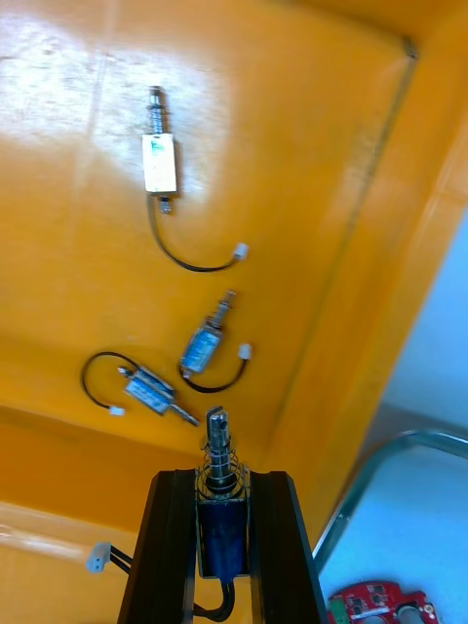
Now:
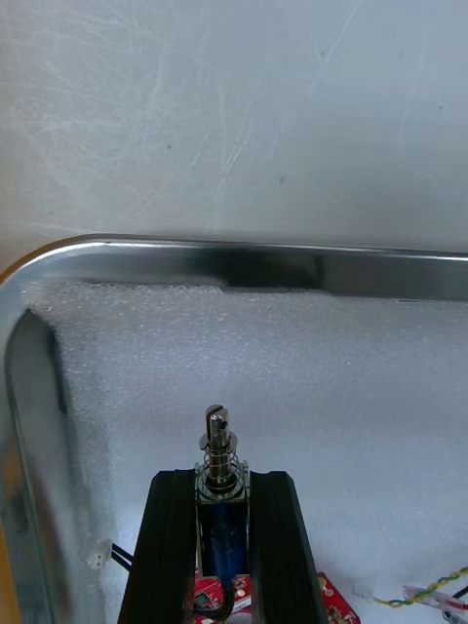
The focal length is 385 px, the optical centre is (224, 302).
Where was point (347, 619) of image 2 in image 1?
out of view
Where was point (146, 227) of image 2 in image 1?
[424, 410]
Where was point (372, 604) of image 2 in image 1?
out of view
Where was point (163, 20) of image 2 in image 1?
out of view
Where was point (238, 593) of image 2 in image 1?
[380, 604]
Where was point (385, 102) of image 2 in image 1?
out of view
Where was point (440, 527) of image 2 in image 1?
out of view
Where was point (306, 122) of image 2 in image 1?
out of view
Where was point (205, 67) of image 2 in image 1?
out of view
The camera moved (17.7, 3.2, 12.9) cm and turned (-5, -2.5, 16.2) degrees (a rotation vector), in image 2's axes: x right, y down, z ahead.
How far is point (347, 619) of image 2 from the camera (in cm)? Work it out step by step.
In image 1: out of view, so can't triangulate
Estimated depth ≈ 16.2 cm
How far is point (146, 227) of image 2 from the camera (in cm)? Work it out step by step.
In image 1: (424, 410)
Lens distortion: small
Corrected for the turn = (424, 410) rotated by (5, 2.5, -16.2) degrees = (461, 315)
Parallax in x = 461 − 146 = 315 px
Pixels from centre = 461 − 224 = 237 px
Depth = (focal length × move right − pixels from centre × move ahead) ÷ parallax = (385 × 17.7 − 237 × 12.9) ÷ 315 = (6814.5 − 3057.3) ÷ 315 = 3757.2 ÷ 315 = 11.9 cm
